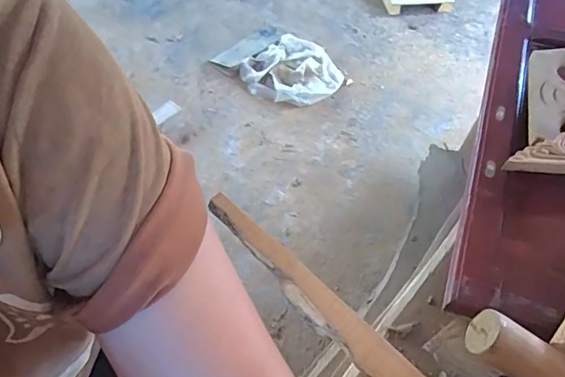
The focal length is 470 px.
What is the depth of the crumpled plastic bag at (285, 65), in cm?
187.0
